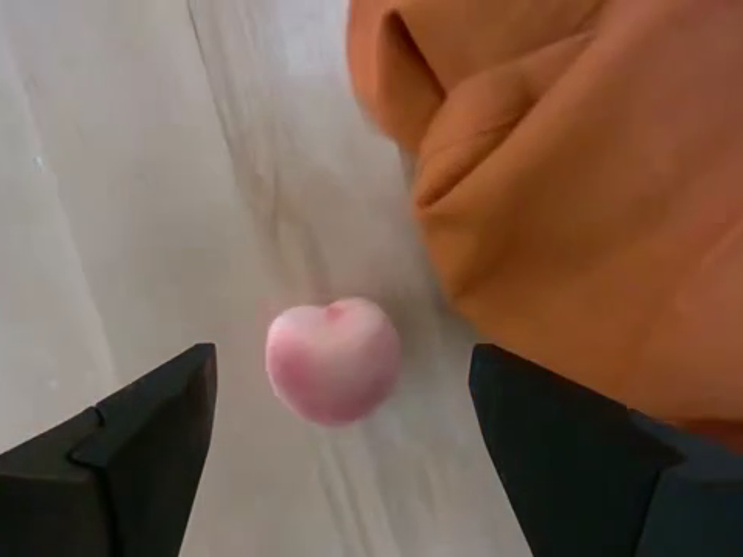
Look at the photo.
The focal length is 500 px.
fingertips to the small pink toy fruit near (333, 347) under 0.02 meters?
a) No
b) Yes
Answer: b
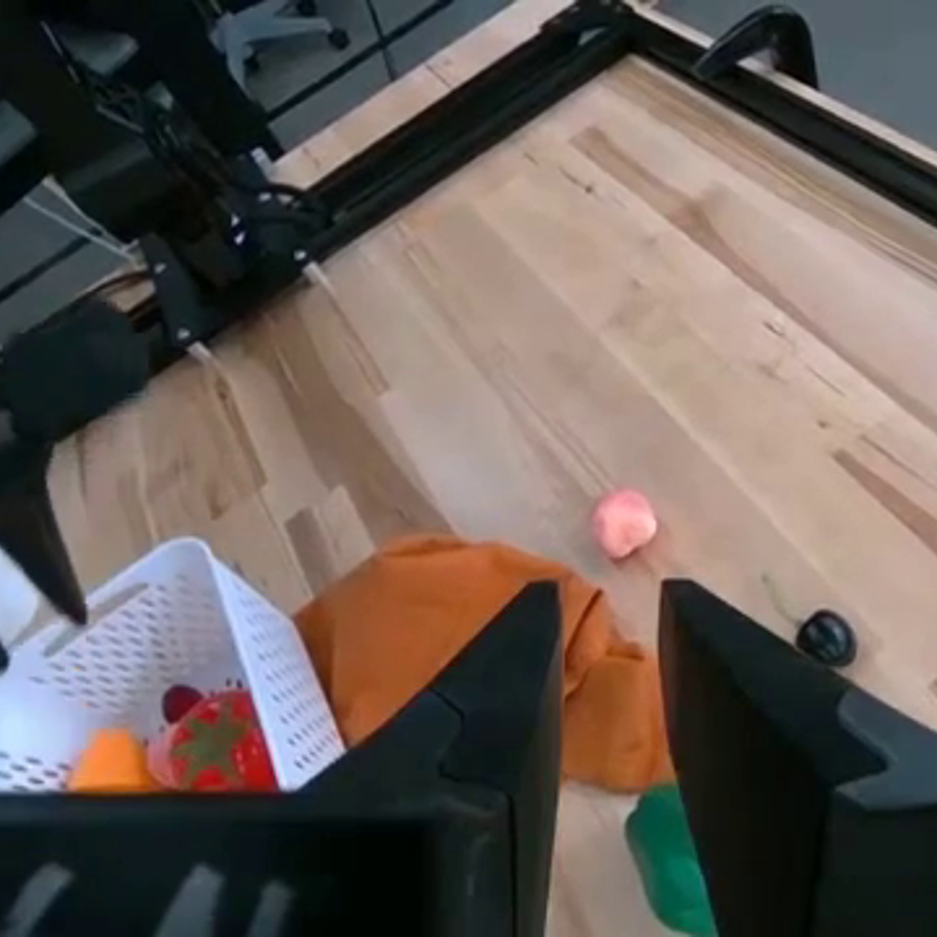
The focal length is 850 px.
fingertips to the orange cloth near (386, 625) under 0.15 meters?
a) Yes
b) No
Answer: b
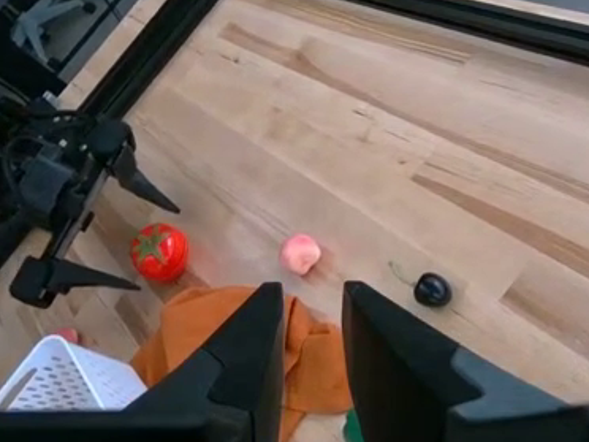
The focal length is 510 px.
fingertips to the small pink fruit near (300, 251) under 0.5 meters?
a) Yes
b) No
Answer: a
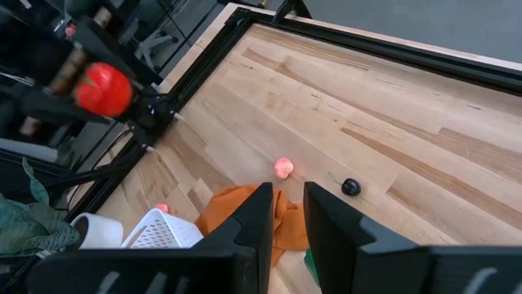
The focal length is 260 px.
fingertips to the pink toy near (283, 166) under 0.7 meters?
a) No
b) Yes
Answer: b
